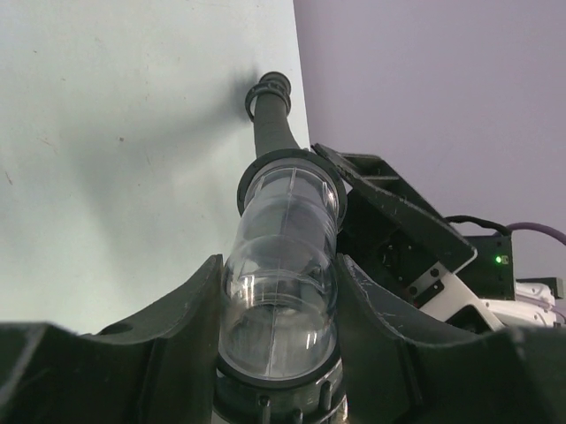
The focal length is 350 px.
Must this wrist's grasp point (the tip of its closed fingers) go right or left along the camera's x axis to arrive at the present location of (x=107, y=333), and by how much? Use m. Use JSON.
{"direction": "left", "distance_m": 0.035}

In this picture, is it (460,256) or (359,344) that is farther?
(460,256)

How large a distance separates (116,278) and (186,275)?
99mm

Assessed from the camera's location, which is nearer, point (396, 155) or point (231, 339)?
point (231, 339)

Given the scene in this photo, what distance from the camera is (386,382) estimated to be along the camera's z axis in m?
0.072

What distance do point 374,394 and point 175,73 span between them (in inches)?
15.71

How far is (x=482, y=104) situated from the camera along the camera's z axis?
704mm

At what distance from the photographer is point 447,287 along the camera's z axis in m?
0.236

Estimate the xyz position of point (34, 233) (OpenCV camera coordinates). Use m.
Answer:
(-0.187, 0.014, 0.254)

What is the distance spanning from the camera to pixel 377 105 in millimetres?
788

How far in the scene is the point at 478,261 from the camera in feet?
0.925

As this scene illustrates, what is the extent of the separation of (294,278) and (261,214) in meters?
0.043

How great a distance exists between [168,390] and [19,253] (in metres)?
0.248

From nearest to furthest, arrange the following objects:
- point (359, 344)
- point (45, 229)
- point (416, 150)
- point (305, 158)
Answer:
point (359, 344), point (305, 158), point (45, 229), point (416, 150)

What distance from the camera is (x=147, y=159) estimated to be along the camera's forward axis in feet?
1.161

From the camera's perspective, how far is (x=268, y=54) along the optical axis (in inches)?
23.86

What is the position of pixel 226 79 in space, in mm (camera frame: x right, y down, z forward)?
(-84, -192, 487)

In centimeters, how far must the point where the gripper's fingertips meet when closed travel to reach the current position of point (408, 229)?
10.9

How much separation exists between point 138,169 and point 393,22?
63.9 centimetres

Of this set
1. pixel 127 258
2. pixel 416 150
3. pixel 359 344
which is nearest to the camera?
pixel 359 344

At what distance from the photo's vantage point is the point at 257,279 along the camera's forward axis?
12.1cm

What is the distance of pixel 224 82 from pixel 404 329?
47.0 cm

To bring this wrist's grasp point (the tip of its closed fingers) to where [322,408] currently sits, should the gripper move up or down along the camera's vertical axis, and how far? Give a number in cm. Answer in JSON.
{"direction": "down", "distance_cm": 5.0}

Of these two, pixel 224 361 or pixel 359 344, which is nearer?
pixel 359 344

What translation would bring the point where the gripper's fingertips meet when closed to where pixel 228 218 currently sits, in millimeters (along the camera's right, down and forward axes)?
(-80, -12, 345)

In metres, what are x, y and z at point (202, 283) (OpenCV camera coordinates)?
(-0.026, 0.021, 0.107)

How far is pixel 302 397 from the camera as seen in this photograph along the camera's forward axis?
11.7 cm
